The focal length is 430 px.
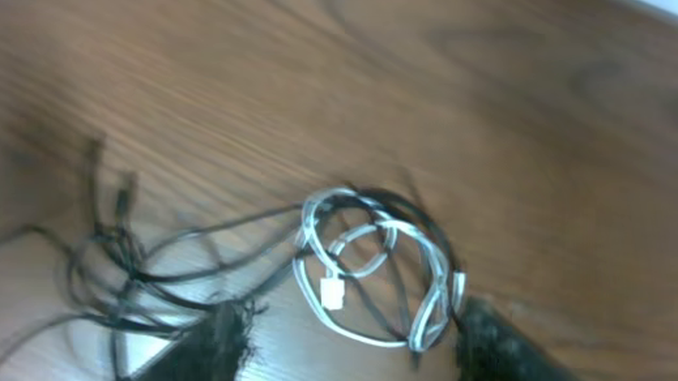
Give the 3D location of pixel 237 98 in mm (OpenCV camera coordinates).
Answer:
(-92, -83, 383)

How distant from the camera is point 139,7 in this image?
0.387 meters

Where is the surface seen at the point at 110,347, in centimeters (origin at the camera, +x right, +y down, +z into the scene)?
(-20.0, 13.7, 37.1)

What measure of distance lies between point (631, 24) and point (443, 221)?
25.6 cm

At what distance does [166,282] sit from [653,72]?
18.98 inches

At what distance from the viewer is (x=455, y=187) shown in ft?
1.244

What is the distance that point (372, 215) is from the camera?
37.8 centimetres

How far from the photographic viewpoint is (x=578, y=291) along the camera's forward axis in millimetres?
374

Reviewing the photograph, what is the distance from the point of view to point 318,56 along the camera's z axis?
15.16 inches

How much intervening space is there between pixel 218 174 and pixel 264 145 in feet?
0.158

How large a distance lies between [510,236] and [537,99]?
0.419ft

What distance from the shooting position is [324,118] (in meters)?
0.382

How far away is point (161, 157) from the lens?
0.379 m

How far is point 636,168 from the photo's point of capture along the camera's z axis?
0.380m

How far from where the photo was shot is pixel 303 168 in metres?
0.380

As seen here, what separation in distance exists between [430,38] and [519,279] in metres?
0.232

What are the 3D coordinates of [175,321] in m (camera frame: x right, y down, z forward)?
(-0.143, 0.115, 0.372)

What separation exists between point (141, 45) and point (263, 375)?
1.037ft
